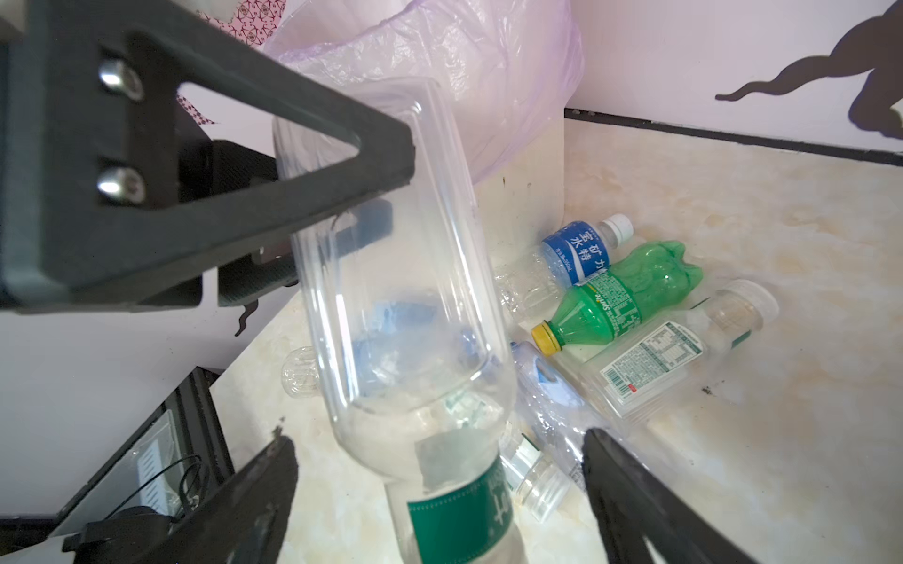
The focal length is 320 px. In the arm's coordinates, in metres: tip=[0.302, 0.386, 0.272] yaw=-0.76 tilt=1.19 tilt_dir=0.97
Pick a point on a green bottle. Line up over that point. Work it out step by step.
Green bottle: pixel (647, 283)
Spot straight below the gripper: (545, 512)
Offset right in the picture ~ 0.133 m
Offset up in the picture ~ 0.152 m
Picture right, in the arm's axes = (cos(yaw), sin(yaw)) = (cos(-0.76), sin(-0.76)) = (0.725, -0.689)
Picture up, in the arm's axes = (-sin(yaw), cos(yaw)) = (0.689, 0.725)
Move = offset right * picture right + offset up * picture up = 0.133 * (0.725, -0.689) + 0.152 * (0.689, 0.725) = (0.201, 0.019) m
Goal = tip + move = (0.302, 0.386) + (0.201, 0.019) = (0.503, 0.405) m
Length of the move = sqrt(0.201**2 + 0.019**2) = 0.202 m
Already lined up (within 0.02 m)? 0.202 >= 0.02, so no
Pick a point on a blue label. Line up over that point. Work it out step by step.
Blue label: pixel (575, 241)
Spot straight below the gripper: (545, 512)
Offset right in the picture ~ 0.087 m
Offset up in the picture ~ 0.210 m
Picture right, in the arm's axes = (cos(yaw), sin(yaw)) = (cos(-0.76), sin(-0.76)) = (0.725, -0.689)
Picture up, in the arm's axes = (-sin(yaw), cos(yaw)) = (0.689, 0.725)
Move = offset right * picture right + offset up * picture up = 0.087 * (0.725, -0.689) + 0.210 * (0.689, 0.725) = (0.208, 0.092) m
Goal = tip + move = (0.302, 0.386) + (0.208, 0.092) = (0.510, 0.478) m
Length of the move = sqrt(0.208**2 + 0.092**2) = 0.227 m
Already lined up (within 0.02 m)? 0.227 >= 0.02, so no
